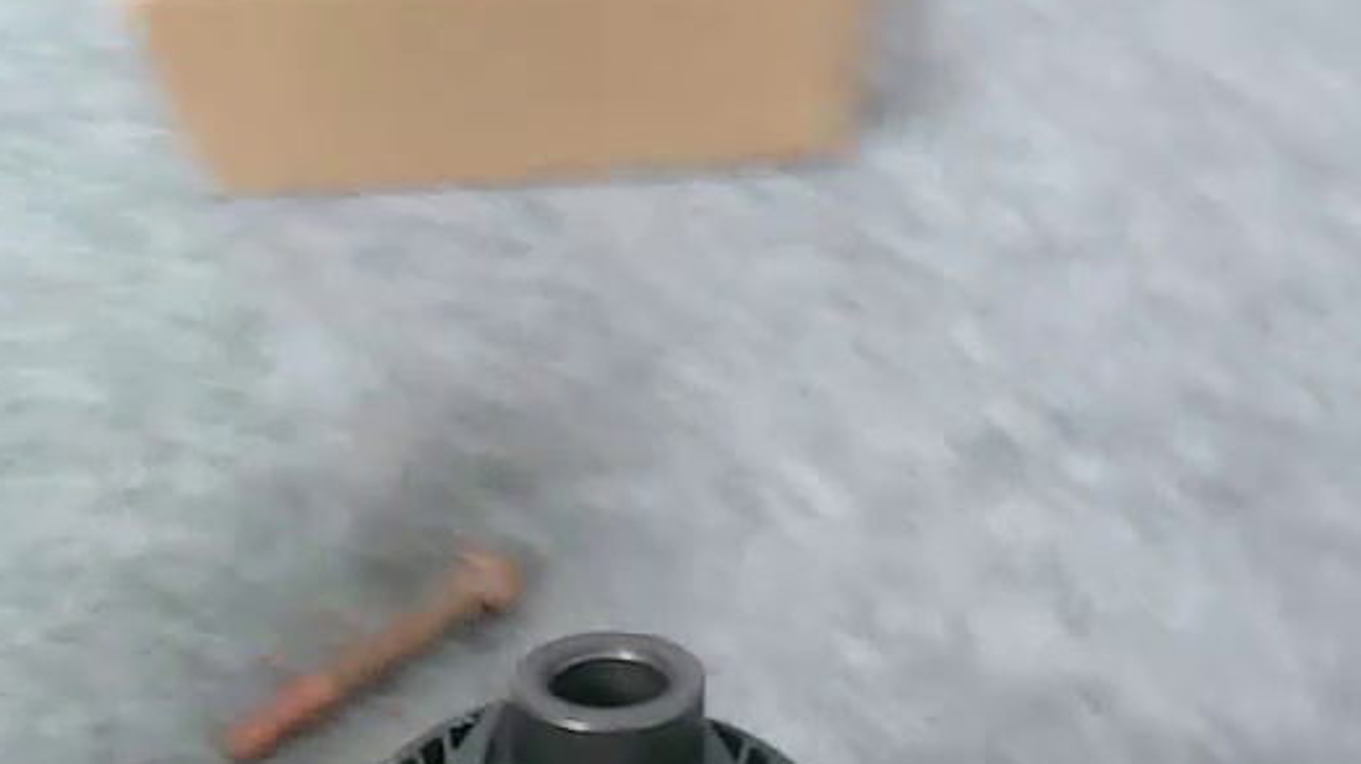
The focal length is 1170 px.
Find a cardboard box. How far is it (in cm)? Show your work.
Pixel: (335, 56)
Endpoints: (155, 58), (861, 58)
Size in pixels = 861 − 155 = 706 px
Actual size ≈ 18.6 cm
Depth = focal length × actual size / size in pixels = 1170 × 18.6 / 706 = 30.8 cm
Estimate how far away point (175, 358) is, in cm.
31.5
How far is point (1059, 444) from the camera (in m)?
0.295
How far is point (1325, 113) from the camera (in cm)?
35.2
